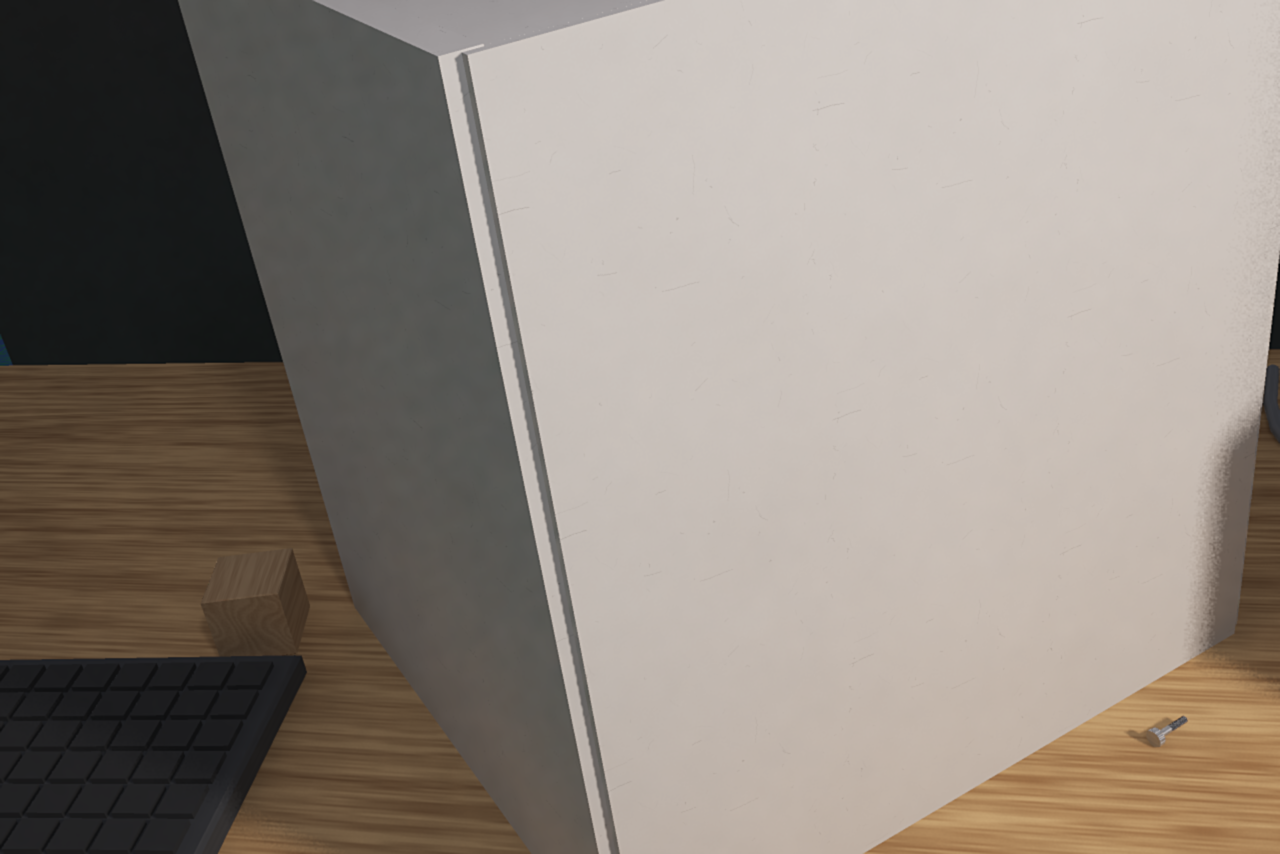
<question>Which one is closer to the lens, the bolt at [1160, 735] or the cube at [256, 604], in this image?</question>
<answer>The bolt.</answer>
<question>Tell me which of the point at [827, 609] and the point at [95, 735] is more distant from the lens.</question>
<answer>The point at [95, 735].</answer>
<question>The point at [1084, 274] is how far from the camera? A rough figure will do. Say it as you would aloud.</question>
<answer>Four hundred fifty-four millimetres.</answer>
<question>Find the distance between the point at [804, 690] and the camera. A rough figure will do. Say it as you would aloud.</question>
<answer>Four hundred sixty-three millimetres.</answer>
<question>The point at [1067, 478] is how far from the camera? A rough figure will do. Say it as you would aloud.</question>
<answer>Four hundred ninety-two millimetres.</answer>
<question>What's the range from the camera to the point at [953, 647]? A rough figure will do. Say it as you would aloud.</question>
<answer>Four hundred ninety-six millimetres.</answer>
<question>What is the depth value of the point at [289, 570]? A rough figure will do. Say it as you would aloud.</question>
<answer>Six hundred sixty-seven millimetres.</answer>
